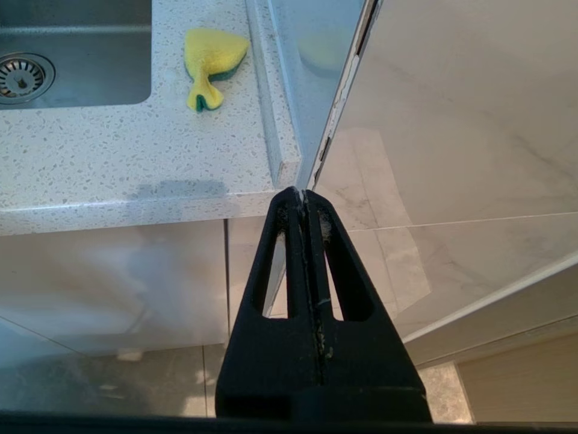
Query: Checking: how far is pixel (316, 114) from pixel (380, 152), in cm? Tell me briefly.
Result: 5 centimetres
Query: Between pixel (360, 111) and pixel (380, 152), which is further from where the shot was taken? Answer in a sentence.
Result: Pixel (380, 152) is farther.
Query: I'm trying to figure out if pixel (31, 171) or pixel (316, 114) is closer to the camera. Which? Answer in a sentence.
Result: Pixel (316, 114) sits closer.
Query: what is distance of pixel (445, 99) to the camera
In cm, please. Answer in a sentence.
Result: I'd estimate 22 centimetres.
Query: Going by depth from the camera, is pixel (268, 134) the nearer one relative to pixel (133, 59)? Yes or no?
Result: Yes.
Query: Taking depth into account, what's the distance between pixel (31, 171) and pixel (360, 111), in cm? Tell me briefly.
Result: 25 centimetres
